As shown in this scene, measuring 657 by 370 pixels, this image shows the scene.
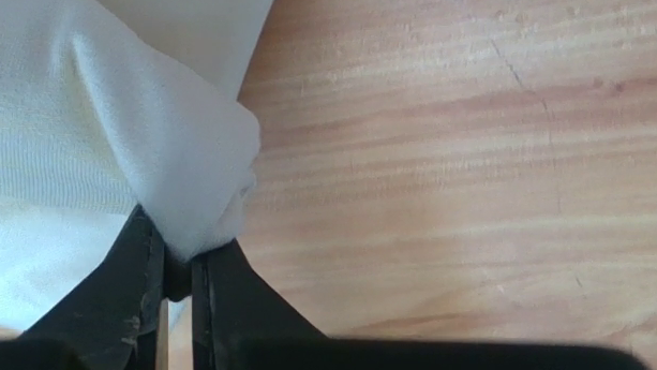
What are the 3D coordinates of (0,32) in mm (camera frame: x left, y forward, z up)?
(59, 116, 28)

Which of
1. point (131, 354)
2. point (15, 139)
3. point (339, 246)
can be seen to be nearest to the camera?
point (131, 354)

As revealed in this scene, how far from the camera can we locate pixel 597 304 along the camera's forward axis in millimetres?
275

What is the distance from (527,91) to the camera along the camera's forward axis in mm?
225

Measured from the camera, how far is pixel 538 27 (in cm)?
21.3

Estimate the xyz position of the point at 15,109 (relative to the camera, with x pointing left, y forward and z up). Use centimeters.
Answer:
(5.6, 11.6, 1.3)

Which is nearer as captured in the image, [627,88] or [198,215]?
[198,215]

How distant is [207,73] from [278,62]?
0.023m

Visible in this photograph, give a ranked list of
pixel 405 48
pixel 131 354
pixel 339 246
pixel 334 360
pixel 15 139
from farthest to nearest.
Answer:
1. pixel 339 246
2. pixel 405 48
3. pixel 15 139
4. pixel 131 354
5. pixel 334 360

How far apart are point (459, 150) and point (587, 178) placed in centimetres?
4.2

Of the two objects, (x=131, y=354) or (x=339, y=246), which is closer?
(x=131, y=354)

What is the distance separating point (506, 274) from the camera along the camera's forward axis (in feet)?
0.878

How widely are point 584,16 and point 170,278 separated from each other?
6.03 inches

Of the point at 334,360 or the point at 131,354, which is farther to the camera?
the point at 131,354

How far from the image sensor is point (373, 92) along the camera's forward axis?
22.5 cm

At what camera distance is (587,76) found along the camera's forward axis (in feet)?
0.729

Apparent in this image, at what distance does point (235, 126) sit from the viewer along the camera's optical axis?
12.9 centimetres

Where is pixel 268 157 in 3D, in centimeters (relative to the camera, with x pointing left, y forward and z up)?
(2.1, 23.9, 1.0)

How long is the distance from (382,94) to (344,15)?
0.097 ft

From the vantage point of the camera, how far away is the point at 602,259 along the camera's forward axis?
263mm

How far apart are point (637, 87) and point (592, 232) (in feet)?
0.180

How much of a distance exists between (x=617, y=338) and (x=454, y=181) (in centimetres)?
9.5

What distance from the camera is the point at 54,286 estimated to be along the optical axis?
0.181 metres
